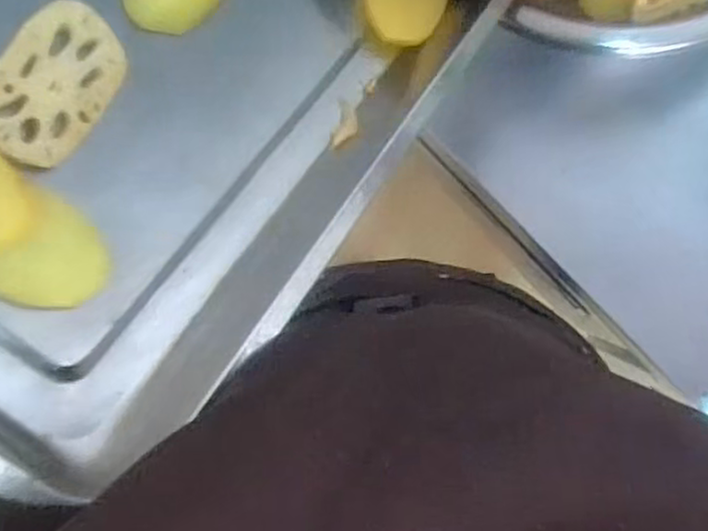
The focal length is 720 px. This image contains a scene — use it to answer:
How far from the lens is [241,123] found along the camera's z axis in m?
0.392

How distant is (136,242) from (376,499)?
0.179m

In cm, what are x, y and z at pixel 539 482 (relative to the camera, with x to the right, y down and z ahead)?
(6.6, 7.7, 25.2)

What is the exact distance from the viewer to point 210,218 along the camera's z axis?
15.00 inches

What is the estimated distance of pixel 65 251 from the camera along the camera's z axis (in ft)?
1.098

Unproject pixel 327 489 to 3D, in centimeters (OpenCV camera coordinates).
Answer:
(-0.8, 7.6, 24.8)

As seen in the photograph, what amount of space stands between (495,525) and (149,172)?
231mm

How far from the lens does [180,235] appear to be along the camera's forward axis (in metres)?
0.371

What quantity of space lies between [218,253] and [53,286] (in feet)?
0.261

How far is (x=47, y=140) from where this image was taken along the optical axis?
1.083 ft

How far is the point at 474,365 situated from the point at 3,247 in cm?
20.4

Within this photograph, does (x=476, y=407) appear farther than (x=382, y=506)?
Yes

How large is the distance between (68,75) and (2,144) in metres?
0.044

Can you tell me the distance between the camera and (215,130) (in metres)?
0.383

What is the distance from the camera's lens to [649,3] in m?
0.479

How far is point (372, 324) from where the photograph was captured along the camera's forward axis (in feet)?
1.120

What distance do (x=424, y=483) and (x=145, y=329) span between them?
168 mm

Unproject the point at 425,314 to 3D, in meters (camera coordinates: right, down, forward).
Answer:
(0.036, 0.024, 0.350)

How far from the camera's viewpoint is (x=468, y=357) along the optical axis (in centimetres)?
30.9
